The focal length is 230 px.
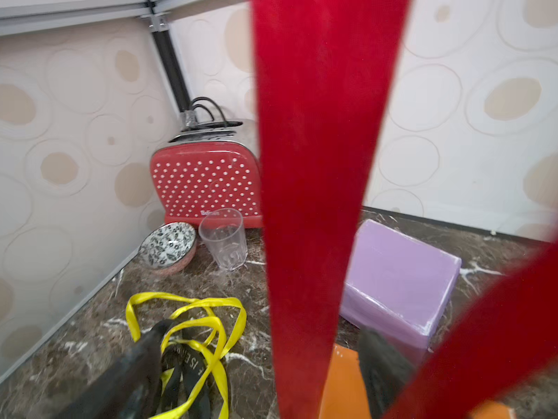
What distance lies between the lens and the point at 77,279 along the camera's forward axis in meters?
0.473

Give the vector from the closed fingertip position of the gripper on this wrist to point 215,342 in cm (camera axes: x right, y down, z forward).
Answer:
(-9.2, 14.2, 26.1)

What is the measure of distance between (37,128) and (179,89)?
0.318 meters

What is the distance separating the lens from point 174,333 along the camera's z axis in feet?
1.222

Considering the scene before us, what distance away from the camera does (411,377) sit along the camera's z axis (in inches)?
2.63

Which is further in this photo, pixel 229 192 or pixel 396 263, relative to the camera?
pixel 229 192

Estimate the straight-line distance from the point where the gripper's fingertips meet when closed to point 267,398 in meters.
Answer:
0.274

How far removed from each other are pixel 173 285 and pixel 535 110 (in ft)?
2.124

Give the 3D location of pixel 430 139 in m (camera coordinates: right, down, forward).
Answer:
(0.274, -0.119, 0.455)

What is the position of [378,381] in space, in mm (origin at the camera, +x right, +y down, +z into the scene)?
(30, 49, 76)

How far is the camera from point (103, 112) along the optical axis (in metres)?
0.460

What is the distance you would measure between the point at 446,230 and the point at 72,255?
755 millimetres

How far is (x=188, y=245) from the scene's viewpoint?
1.624ft

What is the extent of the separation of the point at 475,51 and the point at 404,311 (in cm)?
36.0

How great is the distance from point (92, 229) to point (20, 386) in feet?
0.868

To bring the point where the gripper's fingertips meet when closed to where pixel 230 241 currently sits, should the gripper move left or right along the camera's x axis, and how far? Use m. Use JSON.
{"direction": "left", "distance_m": 0.079}

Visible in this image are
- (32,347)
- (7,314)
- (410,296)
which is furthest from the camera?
(32,347)

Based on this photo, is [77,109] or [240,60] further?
[240,60]

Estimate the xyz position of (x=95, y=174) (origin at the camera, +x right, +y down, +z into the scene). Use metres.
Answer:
(-0.396, -0.069, 0.468)

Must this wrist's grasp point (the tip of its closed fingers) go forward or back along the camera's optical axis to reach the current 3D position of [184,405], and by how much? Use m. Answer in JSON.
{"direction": "forward", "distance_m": 0.181}

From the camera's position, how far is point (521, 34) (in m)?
0.339

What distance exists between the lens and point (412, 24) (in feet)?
1.221

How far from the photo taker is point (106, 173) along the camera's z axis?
0.488m

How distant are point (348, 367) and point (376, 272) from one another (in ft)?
0.395

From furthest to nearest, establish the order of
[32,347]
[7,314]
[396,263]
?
[32,347] > [7,314] > [396,263]

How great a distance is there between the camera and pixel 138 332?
378 millimetres

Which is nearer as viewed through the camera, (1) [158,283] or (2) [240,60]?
(1) [158,283]
